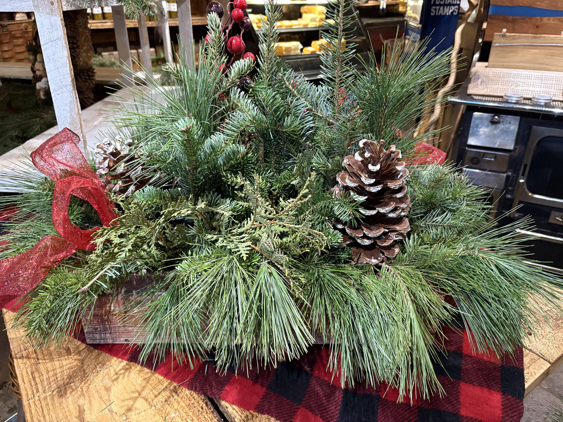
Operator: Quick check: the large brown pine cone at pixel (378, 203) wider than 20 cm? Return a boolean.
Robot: False
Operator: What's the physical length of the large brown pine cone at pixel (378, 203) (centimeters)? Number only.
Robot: 12.5
